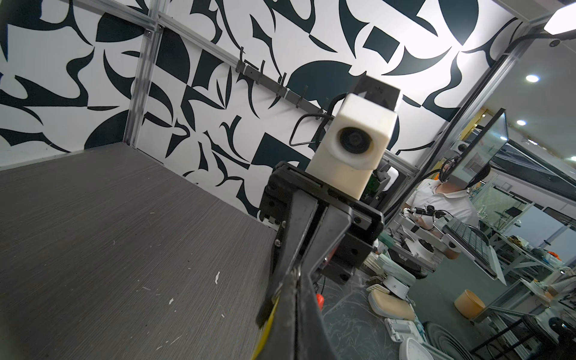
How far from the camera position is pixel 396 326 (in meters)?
0.656

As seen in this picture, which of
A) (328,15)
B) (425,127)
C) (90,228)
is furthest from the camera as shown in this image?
(425,127)

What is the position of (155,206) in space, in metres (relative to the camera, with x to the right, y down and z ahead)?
(-0.423, 0.097, 0.606)

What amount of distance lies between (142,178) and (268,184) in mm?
704

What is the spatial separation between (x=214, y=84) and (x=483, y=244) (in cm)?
106.9

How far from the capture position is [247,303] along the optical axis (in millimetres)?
508

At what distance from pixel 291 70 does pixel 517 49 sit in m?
0.652

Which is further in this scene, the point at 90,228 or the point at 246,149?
the point at 246,149

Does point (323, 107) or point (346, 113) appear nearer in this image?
point (346, 113)

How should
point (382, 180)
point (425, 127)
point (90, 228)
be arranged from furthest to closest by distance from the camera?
point (425, 127) → point (90, 228) → point (382, 180)

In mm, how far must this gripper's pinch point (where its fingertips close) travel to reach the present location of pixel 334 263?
87

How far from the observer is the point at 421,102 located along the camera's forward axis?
662 millimetres

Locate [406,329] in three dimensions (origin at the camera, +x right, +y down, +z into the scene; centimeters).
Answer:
(36.1, 48.0, 65.5)

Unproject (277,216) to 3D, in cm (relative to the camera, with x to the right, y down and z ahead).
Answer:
(-1.7, 3.8, 18.5)

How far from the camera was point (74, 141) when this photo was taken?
630 millimetres

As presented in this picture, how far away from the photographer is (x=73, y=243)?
426 millimetres

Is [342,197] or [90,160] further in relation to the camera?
[90,160]

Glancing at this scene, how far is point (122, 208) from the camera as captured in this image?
545 mm

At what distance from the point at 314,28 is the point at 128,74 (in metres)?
0.648

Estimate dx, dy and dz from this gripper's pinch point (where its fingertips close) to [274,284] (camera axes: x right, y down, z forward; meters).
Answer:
(-0.011, 0.007, 0.017)

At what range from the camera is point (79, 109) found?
1.977 ft

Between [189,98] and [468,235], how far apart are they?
3.442 feet

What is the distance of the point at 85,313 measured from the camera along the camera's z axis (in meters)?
0.353

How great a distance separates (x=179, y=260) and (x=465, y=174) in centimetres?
87.0

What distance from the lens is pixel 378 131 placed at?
103 millimetres

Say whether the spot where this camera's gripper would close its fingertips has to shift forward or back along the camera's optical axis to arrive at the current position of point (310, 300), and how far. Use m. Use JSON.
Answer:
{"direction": "back", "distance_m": 0.018}

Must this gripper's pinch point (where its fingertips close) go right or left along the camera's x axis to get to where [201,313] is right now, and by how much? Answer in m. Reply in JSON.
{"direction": "left", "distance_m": 0.205}
